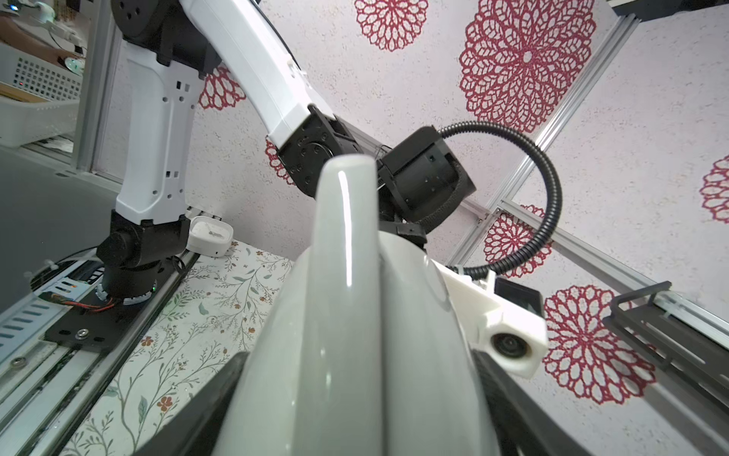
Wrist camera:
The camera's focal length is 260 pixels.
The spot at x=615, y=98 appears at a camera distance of 64.5 cm.
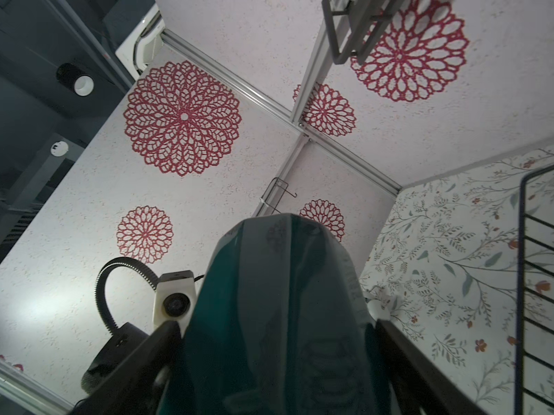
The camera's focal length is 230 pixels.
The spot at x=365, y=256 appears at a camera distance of 80.0 cm.
